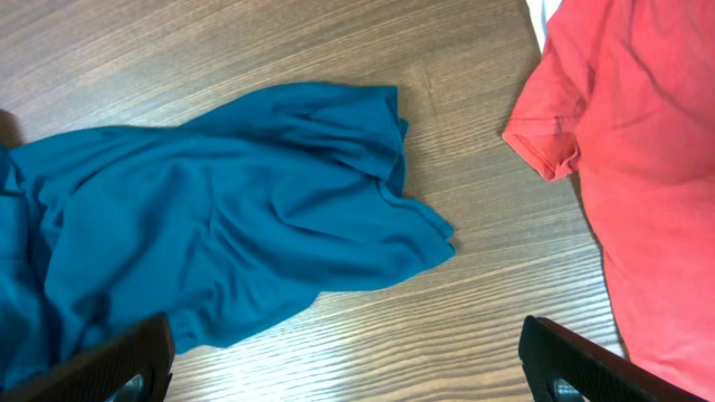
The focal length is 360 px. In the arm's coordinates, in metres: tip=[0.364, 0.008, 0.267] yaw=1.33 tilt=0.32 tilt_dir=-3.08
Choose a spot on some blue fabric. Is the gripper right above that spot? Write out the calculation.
Blue fabric: pixel (235, 212)
Where the gripper would land: (382, 203)
Offset right in the image ≈ -0.153 m
Offset up in the image ≈ -0.013 m
Image right, in the arm's axes = (cos(yaw), sin(yaw)) = (cos(1.33), sin(1.33)) = (0.238, 0.971)
Image up, in the arm's axes = (-sin(yaw), cos(yaw)) = (-0.971, 0.238)
Move = offset right × image right + offset up × image up = -0.153 × (0.238, 0.971) + (-0.013) × (-0.971, 0.238) = (-0.024, -0.152) m
Goal = tip + move = (0.364, 0.008) + (-0.024, -0.152) = (0.340, -0.144) m
Distance to move = √((-0.024)² + (-0.152)²) = 0.154 m
Lined up (within 0.02 m)? 0.154 ≥ 0.02, so no
